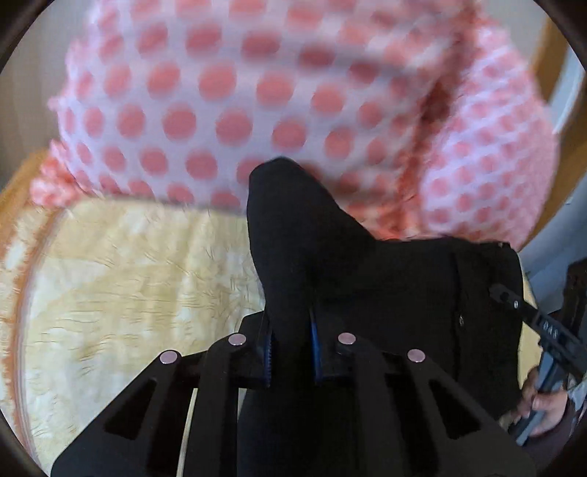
The pale yellow floral-embossed bed cover @ <128, 279> lies at roughly 15.0 centimetres from the camera.
The spot at pixel <360, 171> lies at roughly 21.6 centimetres from the camera.
The spot at pixel <455, 288> lies at roughly 15.7 centimetres from the camera.
The spot at pixel <199, 125> lies at roughly 15.8 centimetres from the camera.
